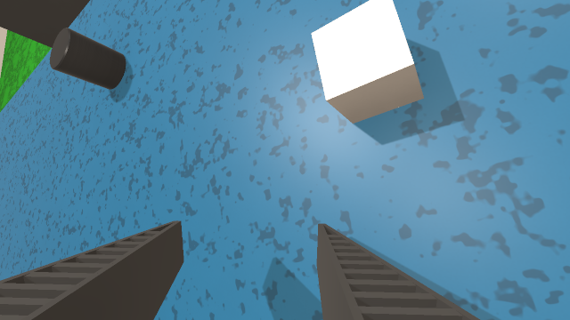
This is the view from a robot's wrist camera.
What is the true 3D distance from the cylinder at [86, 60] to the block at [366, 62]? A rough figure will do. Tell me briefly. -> Close to 23 cm.
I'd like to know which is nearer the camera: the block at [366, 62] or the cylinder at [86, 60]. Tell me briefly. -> The block is in front.
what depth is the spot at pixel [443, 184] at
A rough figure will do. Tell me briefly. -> Estimated at 10 cm.
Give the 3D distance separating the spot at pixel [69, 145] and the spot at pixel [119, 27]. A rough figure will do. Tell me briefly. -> Best guess: 13 cm.
